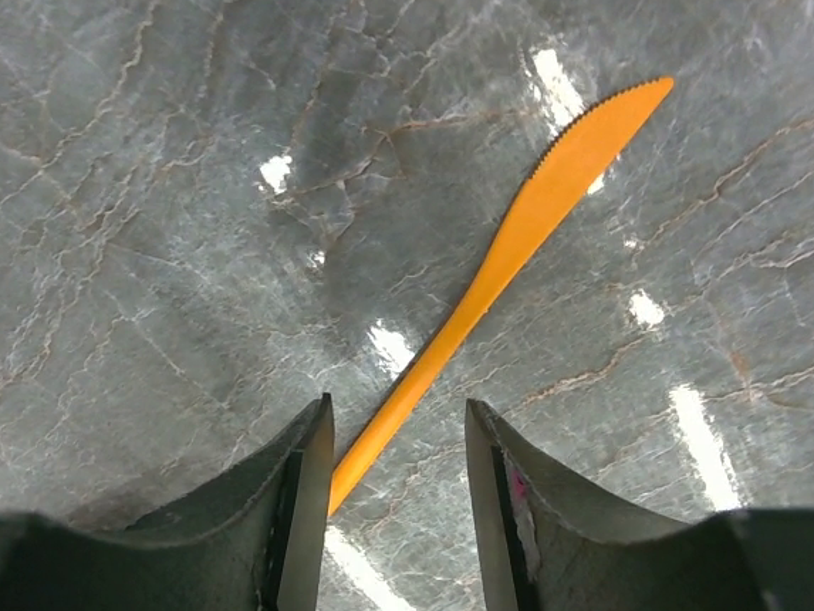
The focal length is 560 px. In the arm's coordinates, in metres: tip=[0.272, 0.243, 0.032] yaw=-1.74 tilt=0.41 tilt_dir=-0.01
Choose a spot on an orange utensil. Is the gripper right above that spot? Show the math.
Orange utensil: pixel (587, 148)
Going straight down, the gripper lands at: (404, 373)
Error right in the image ≈ 0.046 m
Error up in the image ≈ 0.066 m
Image right, in the arm's axes = (cos(yaw), sin(yaw)) = (cos(-1.74), sin(-1.74)) = (-0.168, -0.986)
Image up, in the arm's axes = (-sin(yaw), cos(yaw)) = (0.986, -0.168)
Move = error right * image right + error up * image up = 0.046 * (-0.168, -0.986) + 0.066 * (0.986, -0.168) = (0.057, -0.056) m
New position = tip + move = (0.272, 0.243) + (0.057, -0.056) = (0.329, 0.187) m
Distance to move = sqrt(0.057^2 + (-0.056)^2) = 0.080 m
Lined up (within 0.02 m)? 0.080 >= 0.02, so no
